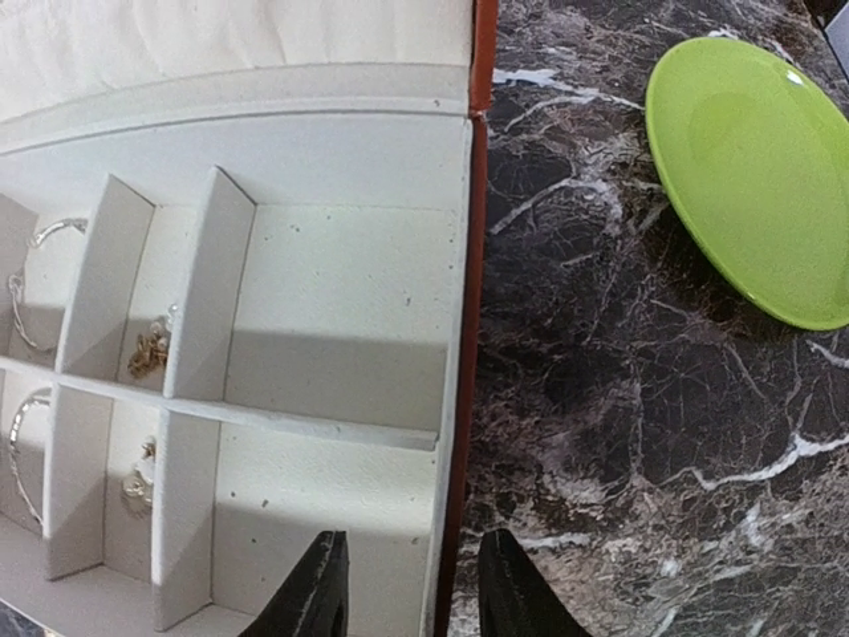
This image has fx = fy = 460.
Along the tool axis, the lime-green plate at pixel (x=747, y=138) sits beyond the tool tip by 122mm.
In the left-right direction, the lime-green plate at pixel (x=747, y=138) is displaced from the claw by 157mm to the right.
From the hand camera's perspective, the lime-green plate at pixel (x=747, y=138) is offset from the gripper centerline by 94mm up.
